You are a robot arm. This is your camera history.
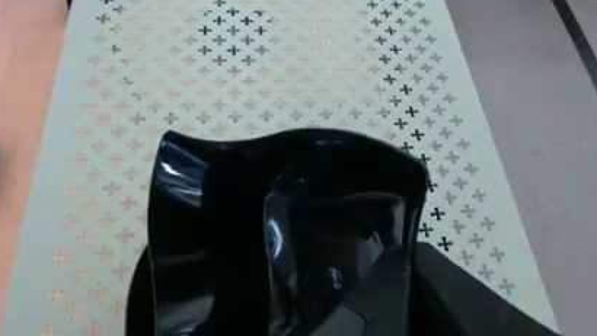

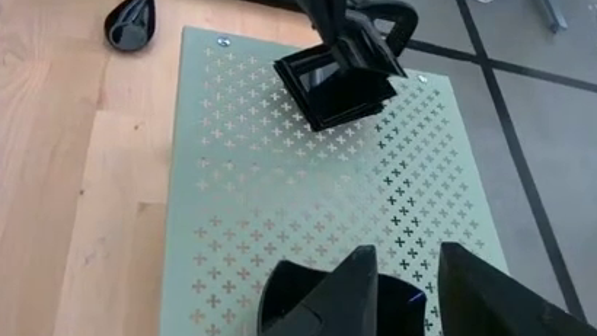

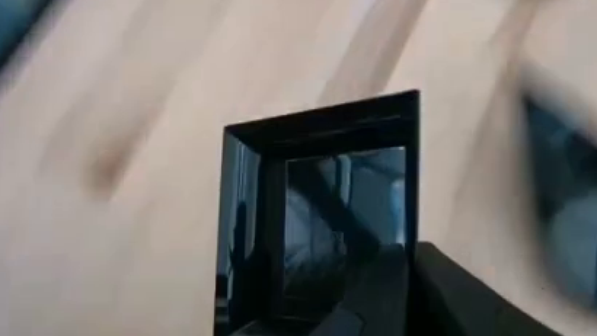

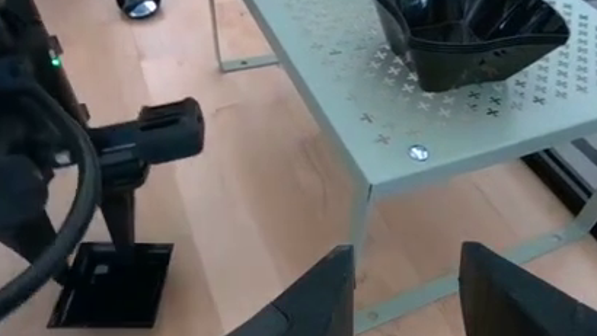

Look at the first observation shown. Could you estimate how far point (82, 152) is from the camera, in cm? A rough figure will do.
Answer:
24 centimeters
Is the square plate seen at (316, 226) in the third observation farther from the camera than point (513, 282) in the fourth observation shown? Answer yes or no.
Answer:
yes
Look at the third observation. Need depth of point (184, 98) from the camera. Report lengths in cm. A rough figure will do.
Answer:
23 centimeters
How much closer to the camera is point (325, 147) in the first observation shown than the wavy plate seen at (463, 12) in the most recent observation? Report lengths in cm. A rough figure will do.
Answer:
15 centimeters
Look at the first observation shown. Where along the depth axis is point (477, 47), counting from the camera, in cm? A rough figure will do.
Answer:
173 centimeters
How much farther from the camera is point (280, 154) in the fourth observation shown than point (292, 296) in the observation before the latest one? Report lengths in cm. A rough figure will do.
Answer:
29 centimeters
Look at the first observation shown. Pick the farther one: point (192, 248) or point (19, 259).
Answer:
point (19, 259)
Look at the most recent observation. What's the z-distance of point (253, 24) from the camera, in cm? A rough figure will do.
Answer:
57 centimeters
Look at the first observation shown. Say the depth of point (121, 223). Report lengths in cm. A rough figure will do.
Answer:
22 centimeters
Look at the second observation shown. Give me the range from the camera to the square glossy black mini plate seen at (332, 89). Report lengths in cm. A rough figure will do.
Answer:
34 centimeters
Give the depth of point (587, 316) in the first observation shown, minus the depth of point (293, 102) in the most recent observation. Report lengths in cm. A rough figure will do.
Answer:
71 centimeters
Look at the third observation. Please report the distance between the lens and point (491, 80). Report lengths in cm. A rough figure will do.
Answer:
19 centimeters
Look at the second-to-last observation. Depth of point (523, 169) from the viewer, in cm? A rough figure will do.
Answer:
16 centimeters
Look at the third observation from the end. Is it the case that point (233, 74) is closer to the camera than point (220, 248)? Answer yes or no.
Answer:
no
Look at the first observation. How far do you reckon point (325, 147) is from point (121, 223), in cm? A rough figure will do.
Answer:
13 centimeters
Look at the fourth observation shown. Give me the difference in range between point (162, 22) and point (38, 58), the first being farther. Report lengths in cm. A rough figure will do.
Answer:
32 centimeters
